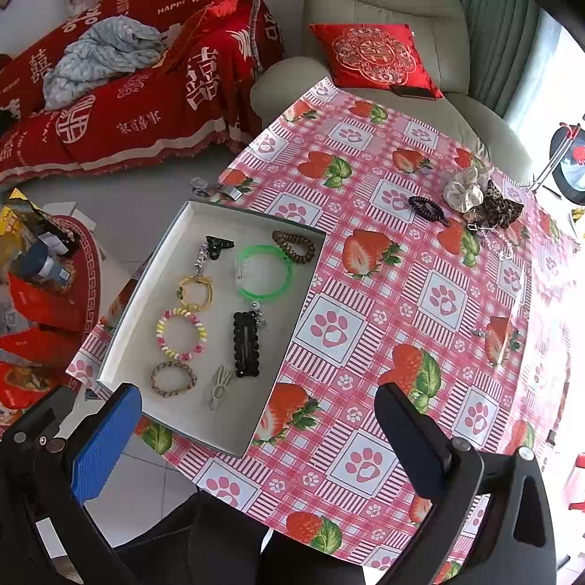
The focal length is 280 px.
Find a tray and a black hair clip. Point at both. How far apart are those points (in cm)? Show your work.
Tray: at (228, 429), depth ≈ 30.5 cm
Black hair clip: at (245, 321), depth ≈ 34.3 cm
Difference across the image ≈ 12.8 cm
Depth difference = 34.3 - 30.5 = 3.8 cm
Straight-line distance = √(difference across the image² + depth difference²) = √(12.8² + 3.8²) = 13.4 cm
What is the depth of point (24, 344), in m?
0.418
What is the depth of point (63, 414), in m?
0.118
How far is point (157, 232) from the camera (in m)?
1.072
